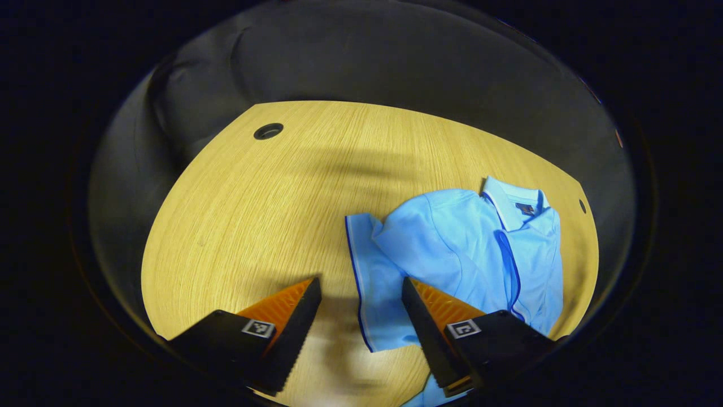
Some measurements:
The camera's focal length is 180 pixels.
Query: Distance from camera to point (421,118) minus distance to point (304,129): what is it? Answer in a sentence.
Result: The additional distance from the camera to point (421,118), beyond point (304,129), is 4.5 centimetres.
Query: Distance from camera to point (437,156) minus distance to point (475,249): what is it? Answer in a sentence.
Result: The additional distance from the camera to point (437,156), beyond point (475,249), is 9.3 centimetres.
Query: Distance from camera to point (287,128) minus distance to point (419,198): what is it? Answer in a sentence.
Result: The additional distance from the camera to point (287,128), beyond point (419,198), is 8.4 centimetres.
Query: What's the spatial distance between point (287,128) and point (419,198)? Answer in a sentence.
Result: Point (419,198) lies at a distance from point (287,128) of about 25.6 centimetres.
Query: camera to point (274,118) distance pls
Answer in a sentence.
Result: Seen from the camera, point (274,118) lies at a depth of 29.0 centimetres.
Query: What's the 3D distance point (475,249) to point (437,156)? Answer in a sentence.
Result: The real-world distance between point (475,249) and point (437,156) is approximately 16.7 centimetres.
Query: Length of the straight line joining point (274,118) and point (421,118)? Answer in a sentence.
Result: A straight line from point (274,118) to point (421,118) would be 29.7 centimetres long.
